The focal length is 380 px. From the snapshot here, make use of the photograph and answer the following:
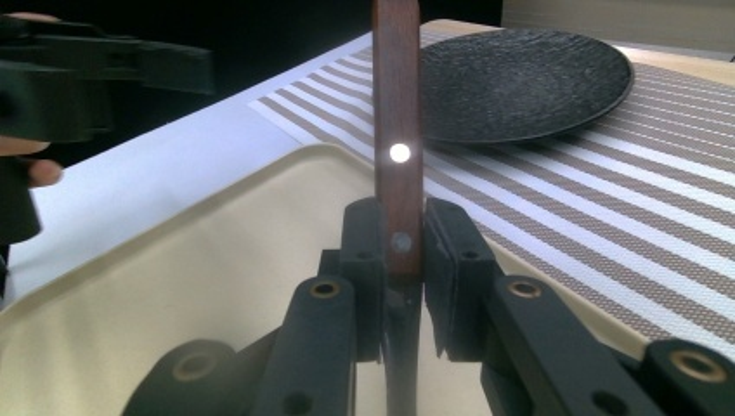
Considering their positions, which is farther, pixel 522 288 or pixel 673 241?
pixel 673 241

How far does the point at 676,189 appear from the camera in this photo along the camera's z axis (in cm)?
21.8

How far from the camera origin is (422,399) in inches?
6.30

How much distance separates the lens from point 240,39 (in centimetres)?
64.0

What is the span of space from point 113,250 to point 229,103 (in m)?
0.24

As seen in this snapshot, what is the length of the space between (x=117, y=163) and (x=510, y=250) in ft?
1.28

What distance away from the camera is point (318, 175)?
0.30m

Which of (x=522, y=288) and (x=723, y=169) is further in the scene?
(x=723, y=169)

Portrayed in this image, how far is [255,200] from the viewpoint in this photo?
0.29m

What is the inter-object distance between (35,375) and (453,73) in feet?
1.26

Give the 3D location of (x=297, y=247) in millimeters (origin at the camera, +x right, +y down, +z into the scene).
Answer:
(-45, 26, 244)

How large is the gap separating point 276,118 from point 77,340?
0.832 feet

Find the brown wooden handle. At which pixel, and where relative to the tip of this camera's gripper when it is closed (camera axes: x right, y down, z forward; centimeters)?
[396, 104], offset (-0.1, -3.4, -1.2)

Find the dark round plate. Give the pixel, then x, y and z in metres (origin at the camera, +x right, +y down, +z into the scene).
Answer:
(522, 82), at (0.138, -0.111, 0.332)

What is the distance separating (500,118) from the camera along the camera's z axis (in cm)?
29.4

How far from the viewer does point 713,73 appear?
332 millimetres

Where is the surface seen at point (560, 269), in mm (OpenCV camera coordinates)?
(101, 32, 195)

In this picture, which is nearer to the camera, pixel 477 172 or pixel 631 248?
pixel 631 248

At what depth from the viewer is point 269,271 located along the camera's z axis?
232 millimetres
